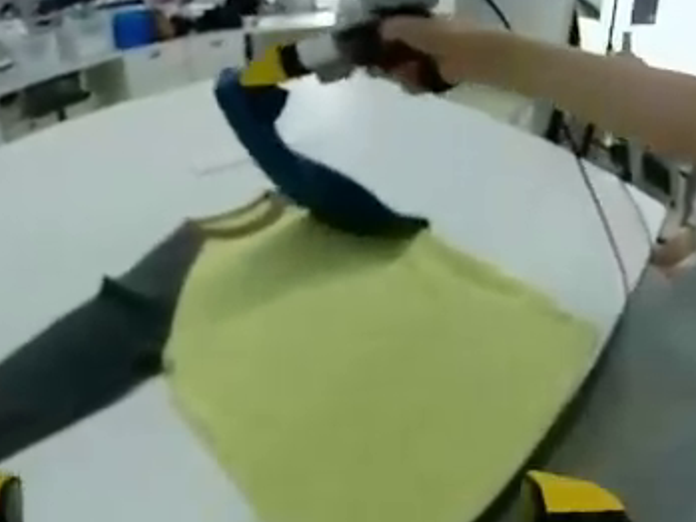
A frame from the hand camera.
Input: depth of the spot at pixel <140, 515>
Report lengths in inches. Return JSON.
Output: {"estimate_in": 8.7}
Input: Guess how far the spot at pixel <617, 333> is from the lens. Report lengths in inches. Return JSON.
Output: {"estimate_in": 16.4}
Input: I'm trying to tell which is farther from the camera, the spot at pixel <108, 90> or the spot at pixel <477, 269>. Return JSON.
Output: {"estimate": "spot at pixel <108, 90>"}
